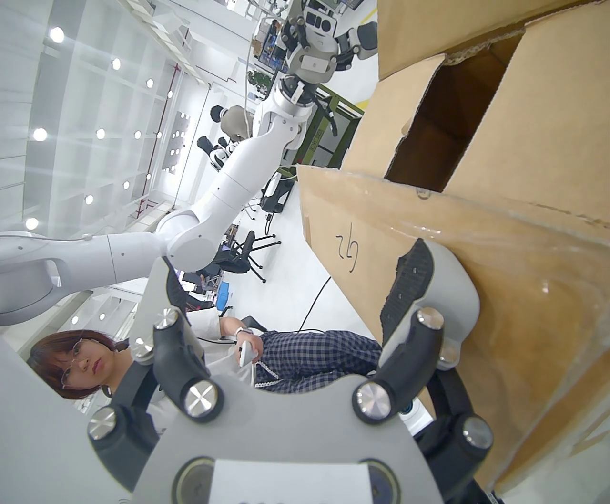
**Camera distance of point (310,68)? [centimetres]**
Maybe 33.3 centimetres.

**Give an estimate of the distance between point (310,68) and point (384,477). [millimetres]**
My estimate is 423 millimetres.

